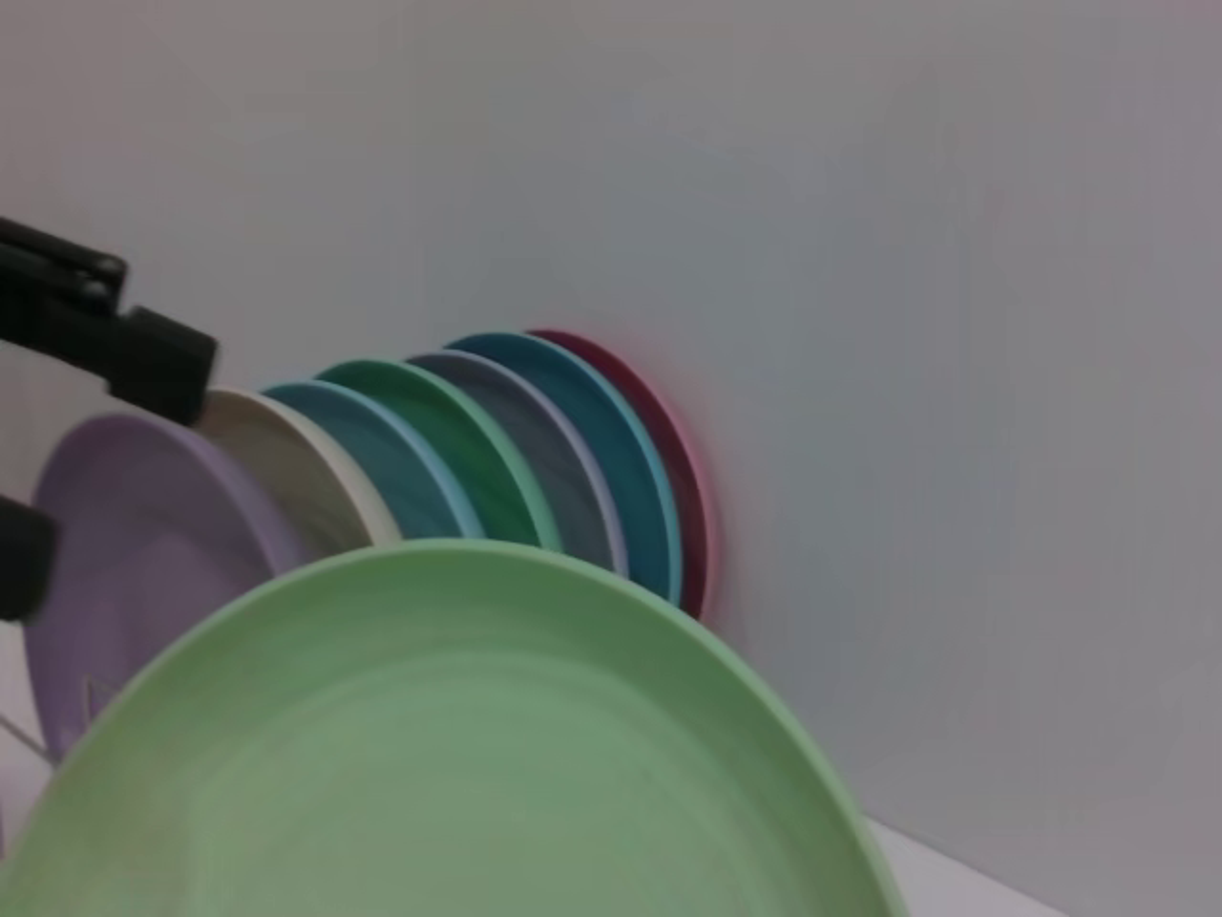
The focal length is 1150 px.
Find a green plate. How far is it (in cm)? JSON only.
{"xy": [489, 467], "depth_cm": 42.9}
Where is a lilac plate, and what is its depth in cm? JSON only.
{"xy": [172, 533], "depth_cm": 42.3}
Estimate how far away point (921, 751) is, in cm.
48.9
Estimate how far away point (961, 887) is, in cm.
48.4
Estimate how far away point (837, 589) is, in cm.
48.9
